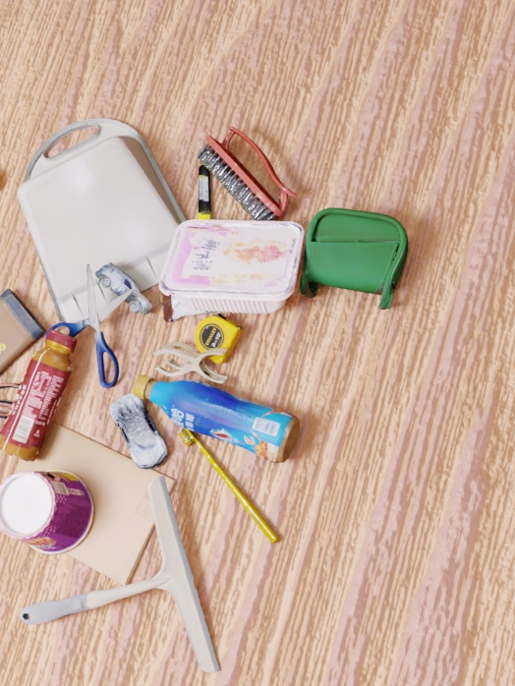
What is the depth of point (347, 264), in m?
1.115
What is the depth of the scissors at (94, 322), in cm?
121.6
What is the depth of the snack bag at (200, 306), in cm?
120.7
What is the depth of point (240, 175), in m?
1.178
